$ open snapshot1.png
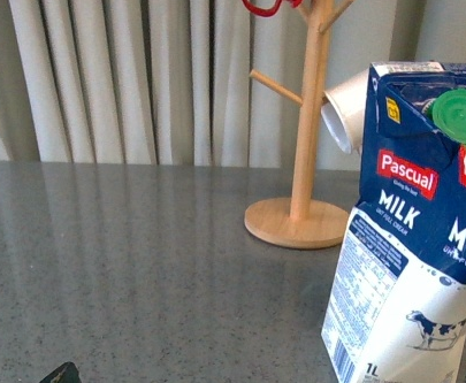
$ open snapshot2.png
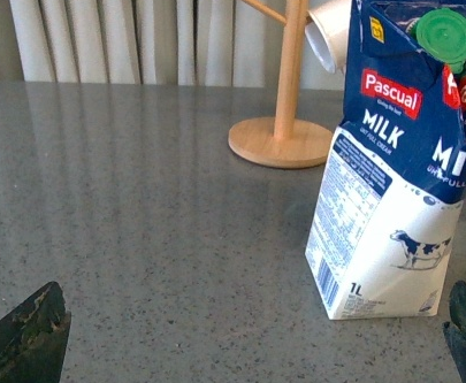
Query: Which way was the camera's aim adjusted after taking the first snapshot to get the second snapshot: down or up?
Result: down
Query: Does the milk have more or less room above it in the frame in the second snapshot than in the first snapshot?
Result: less
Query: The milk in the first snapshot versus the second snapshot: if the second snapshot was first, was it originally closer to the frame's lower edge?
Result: no
